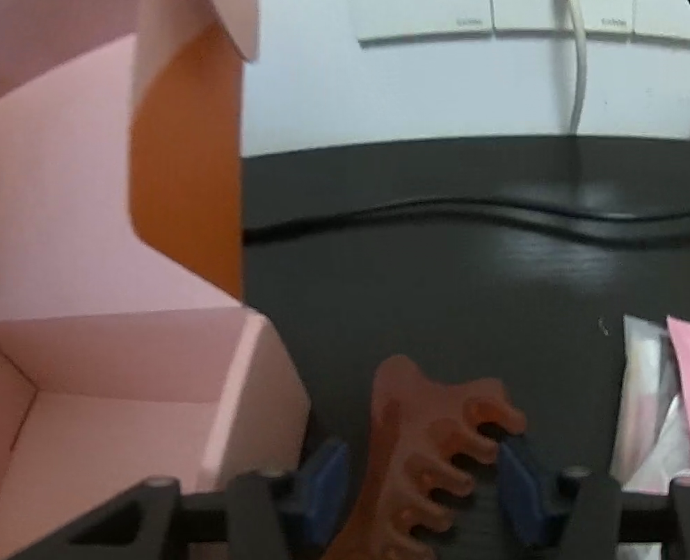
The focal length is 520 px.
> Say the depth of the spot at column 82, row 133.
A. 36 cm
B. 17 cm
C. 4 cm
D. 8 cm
B
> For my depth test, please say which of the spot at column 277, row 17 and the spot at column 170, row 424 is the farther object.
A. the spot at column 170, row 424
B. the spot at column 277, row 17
B
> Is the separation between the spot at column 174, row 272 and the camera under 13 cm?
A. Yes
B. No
B
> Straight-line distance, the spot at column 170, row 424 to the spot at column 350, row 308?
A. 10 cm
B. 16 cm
A
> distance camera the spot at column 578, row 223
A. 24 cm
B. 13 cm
A
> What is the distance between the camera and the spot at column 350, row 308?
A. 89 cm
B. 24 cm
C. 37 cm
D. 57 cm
B
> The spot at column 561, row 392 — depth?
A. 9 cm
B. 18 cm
B
